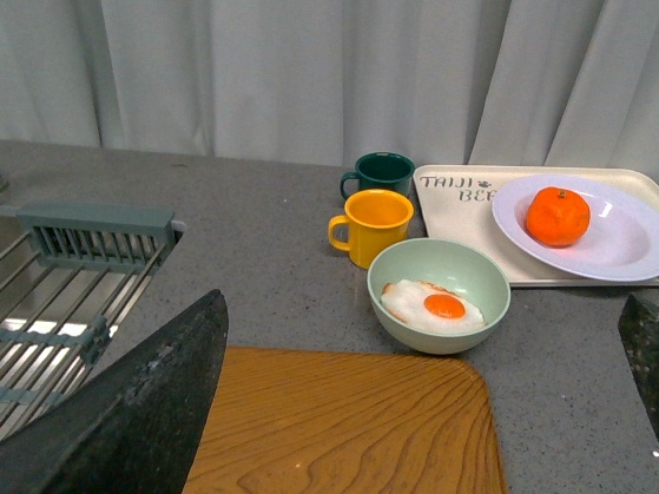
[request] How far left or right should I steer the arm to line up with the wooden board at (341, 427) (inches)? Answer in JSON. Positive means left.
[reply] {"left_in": 1.5}
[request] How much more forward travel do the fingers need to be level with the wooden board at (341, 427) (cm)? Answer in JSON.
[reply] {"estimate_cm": 15.9}
